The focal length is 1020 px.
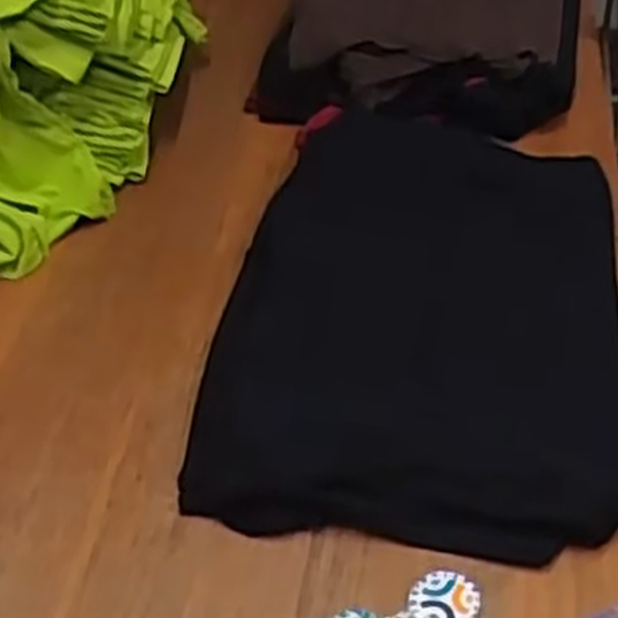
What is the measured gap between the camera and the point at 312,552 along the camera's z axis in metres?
0.819

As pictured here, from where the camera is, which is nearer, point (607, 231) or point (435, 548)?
point (435, 548)

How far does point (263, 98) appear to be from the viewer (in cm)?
124.3

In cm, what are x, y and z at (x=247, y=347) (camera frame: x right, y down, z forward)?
(-5.5, 3.6, 95.5)

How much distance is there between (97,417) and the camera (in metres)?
0.943

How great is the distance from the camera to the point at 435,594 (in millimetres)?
789

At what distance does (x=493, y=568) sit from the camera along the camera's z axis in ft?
2.642

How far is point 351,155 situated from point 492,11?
0.852 feet

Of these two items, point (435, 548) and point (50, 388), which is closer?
point (435, 548)

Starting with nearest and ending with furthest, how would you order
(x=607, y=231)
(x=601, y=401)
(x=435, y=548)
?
(x=435, y=548)
(x=601, y=401)
(x=607, y=231)

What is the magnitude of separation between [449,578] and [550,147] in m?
0.612

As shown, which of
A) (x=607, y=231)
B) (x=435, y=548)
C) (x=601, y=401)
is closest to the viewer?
(x=435, y=548)

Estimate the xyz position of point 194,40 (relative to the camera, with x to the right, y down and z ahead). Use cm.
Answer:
(-14.1, -33.4, 131.7)

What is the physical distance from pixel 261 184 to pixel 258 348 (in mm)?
280

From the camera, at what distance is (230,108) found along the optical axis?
1265mm

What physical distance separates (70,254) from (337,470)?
0.430m

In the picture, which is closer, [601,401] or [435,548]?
[435,548]

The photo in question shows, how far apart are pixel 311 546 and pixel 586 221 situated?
51.5 cm

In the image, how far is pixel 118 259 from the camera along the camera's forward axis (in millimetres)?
1100

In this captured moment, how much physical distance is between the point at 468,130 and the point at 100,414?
54.7cm

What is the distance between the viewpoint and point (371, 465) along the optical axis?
0.827 metres

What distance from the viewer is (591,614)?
0.776 metres

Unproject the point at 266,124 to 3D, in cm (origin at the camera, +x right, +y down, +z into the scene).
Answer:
(-4.9, -22.1, 124.8)
